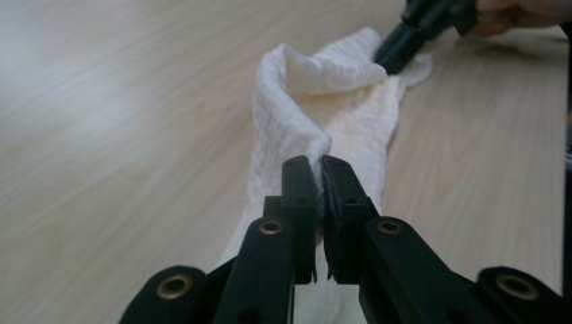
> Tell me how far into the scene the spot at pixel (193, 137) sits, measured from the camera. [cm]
21.2
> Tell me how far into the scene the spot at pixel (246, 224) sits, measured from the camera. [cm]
17.1
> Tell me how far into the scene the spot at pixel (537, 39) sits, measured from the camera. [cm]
33.3
